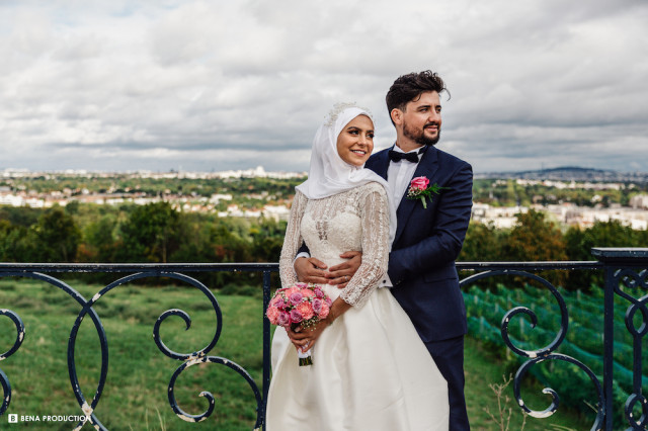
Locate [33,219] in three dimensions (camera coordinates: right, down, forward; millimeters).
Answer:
(-20514, 251, 38781)

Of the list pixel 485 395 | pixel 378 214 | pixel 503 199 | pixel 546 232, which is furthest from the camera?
pixel 503 199

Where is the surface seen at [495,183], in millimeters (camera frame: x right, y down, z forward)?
(14151, -2630, 45219)

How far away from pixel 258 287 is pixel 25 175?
115ft

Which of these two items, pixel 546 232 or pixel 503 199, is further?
pixel 503 199

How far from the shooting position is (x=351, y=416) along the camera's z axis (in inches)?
86.9

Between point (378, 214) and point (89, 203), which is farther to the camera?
point (89, 203)

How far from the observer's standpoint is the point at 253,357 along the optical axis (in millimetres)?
27172

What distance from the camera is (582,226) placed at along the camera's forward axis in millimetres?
38438

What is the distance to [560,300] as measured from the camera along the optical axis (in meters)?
2.72

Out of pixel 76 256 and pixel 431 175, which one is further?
pixel 76 256

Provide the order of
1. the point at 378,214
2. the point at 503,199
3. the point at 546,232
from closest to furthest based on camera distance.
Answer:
1. the point at 378,214
2. the point at 546,232
3. the point at 503,199

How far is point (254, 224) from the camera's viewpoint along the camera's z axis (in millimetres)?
37656

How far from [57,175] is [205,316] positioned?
32.7 m

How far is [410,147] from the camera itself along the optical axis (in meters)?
2.63

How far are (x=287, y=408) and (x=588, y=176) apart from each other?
59.2 meters

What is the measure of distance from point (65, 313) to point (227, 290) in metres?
10.9

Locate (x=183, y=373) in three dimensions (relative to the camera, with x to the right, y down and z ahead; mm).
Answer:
(-5734, 6479, 22422)

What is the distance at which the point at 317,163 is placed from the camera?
2.54 m

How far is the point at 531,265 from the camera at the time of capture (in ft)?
8.89

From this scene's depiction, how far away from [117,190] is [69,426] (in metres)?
33.9

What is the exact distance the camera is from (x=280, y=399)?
240cm

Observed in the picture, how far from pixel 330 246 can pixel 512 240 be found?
28563 mm
